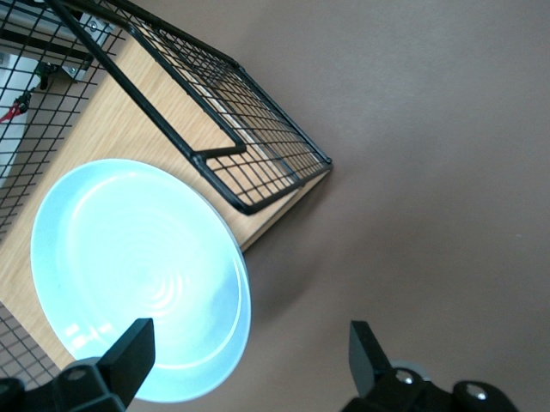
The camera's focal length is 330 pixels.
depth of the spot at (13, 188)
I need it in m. approximately 0.489 m
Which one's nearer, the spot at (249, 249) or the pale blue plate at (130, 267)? the pale blue plate at (130, 267)
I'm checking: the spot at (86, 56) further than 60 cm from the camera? no
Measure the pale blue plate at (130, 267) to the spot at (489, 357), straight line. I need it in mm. approximately 370 mm
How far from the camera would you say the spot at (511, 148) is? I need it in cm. approximately 30.8 cm
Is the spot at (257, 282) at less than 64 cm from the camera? yes
